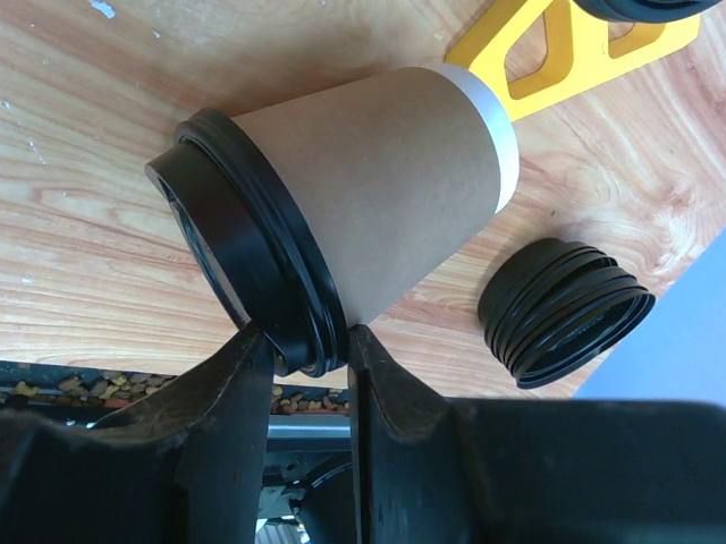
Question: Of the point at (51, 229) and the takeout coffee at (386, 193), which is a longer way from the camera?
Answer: The point at (51, 229).

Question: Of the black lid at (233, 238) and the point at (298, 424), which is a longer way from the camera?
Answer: The point at (298, 424).

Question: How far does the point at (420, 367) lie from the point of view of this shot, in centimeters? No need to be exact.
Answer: About 33 cm.

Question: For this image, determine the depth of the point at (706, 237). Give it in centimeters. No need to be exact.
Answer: About 43 cm.

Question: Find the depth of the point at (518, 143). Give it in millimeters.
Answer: About 250 mm.

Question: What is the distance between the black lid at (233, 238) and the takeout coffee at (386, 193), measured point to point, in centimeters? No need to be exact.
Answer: About 5 cm.

